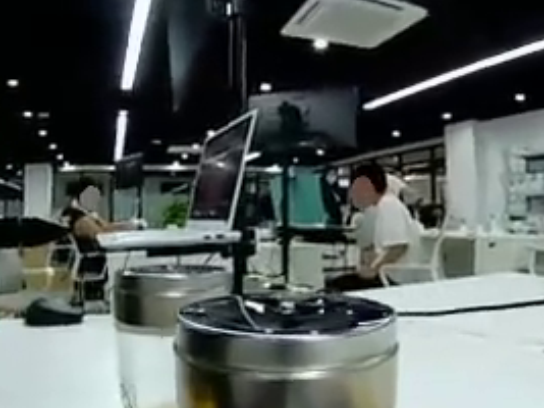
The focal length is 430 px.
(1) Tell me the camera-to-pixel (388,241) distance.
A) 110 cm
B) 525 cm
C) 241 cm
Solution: C) 241 cm
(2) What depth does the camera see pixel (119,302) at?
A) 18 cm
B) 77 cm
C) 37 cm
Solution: A) 18 cm
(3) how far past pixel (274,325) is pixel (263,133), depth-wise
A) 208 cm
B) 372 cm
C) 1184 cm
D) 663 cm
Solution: A) 208 cm
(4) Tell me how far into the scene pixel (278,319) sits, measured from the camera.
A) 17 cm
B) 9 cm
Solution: B) 9 cm
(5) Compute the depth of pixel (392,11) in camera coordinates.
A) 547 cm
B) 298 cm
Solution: B) 298 cm
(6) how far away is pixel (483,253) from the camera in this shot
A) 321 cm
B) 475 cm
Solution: A) 321 cm
